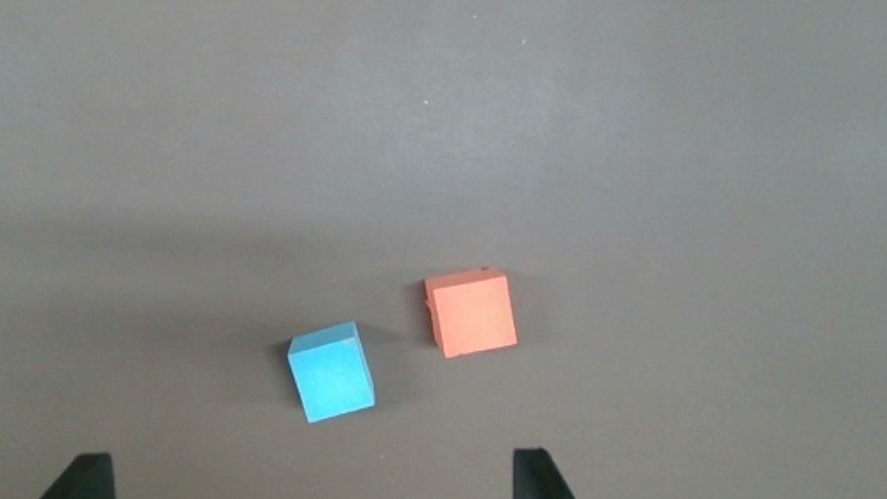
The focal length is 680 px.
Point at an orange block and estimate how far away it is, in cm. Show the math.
Pixel: (470, 302)
Opposite edges: (434, 318), (509, 304)
Size in the image = sqrt((509 - 434)**2 + (318 - 304)**2) = 76 px
Physical size ~ 6.4 cm
Depth = focal length * physical size / size in the image = 680 * 6.4 / 76 = 57.3 cm
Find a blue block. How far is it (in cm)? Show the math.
Pixel: (327, 358)
Opposite edges: (319, 331), (342, 412)
Size in the image = sqrt((342 - 319)**2 + (412 - 331)**2) = 84 px
Physical size ~ 7.0 cm
Depth = focal length * physical size / size in the image = 680 * 7.0 / 84 = 56.7 cm
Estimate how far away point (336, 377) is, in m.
0.563
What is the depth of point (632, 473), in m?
0.632
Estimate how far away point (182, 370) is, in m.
0.617
